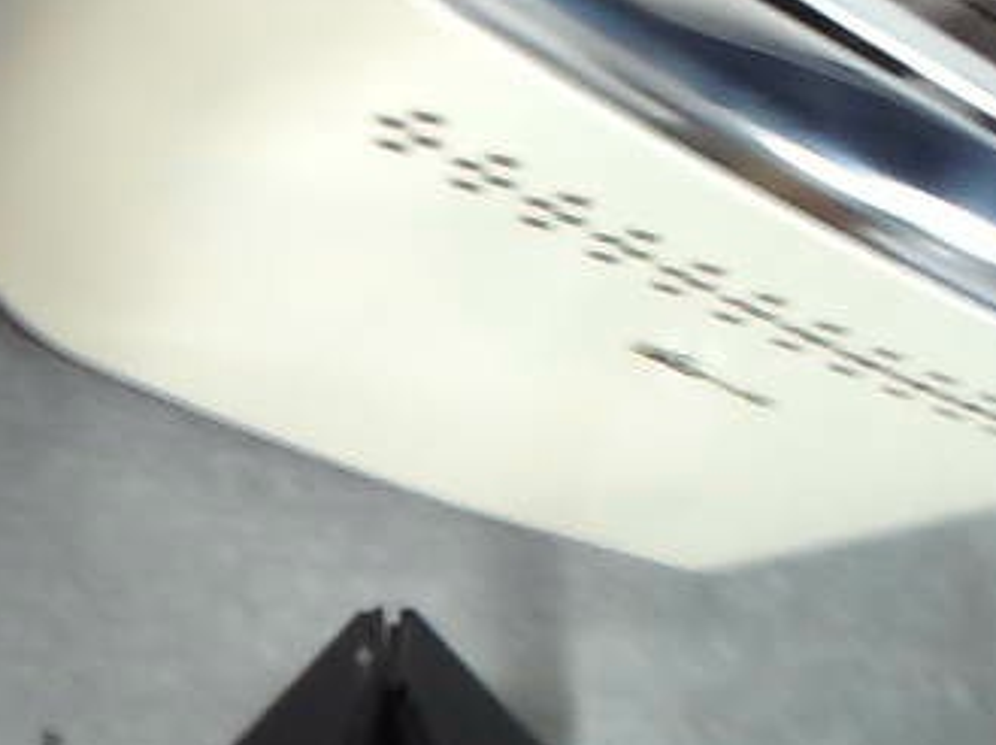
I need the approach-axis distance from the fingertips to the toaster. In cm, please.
~6.9 cm
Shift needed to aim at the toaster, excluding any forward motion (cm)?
right: 3.9 cm and up: 4.2 cm
